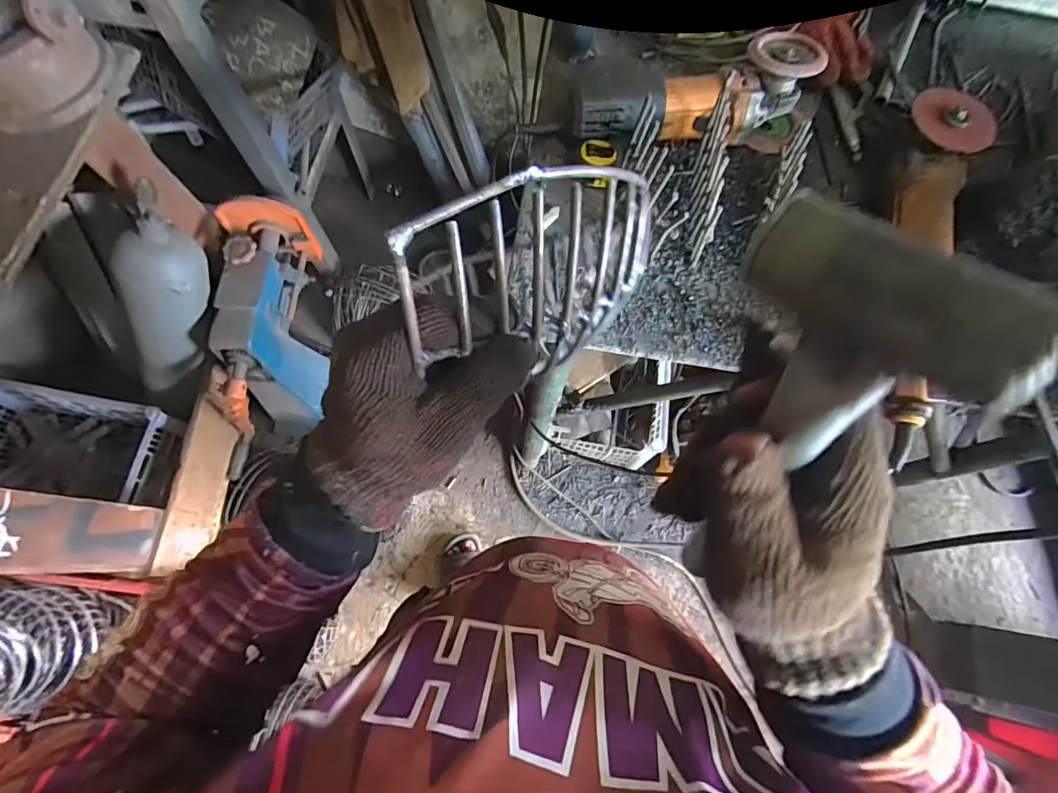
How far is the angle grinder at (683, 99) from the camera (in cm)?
55.0
